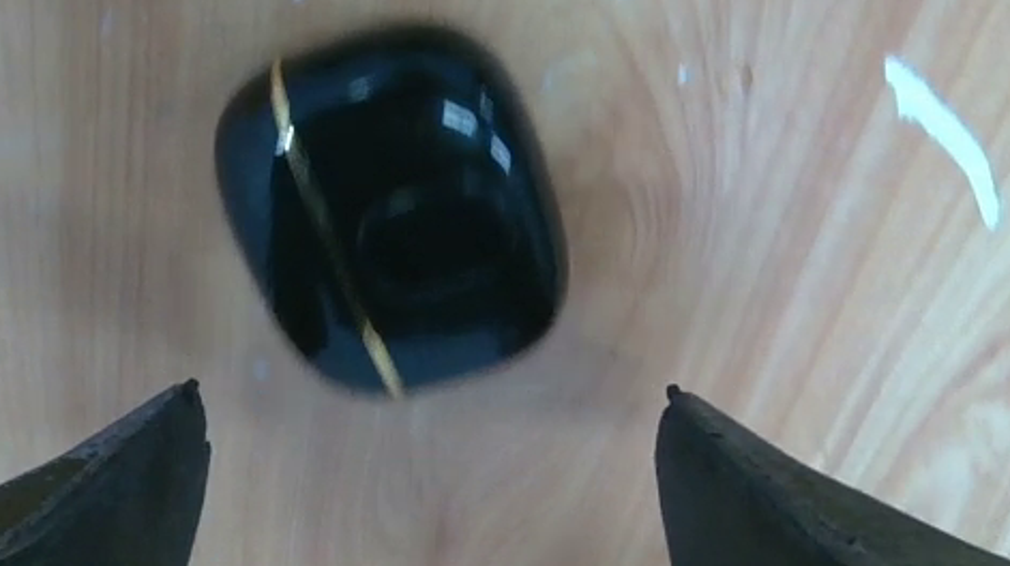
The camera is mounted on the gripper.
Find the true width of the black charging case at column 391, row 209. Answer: about 4.3 cm
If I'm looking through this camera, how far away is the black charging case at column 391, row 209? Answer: about 12.2 cm
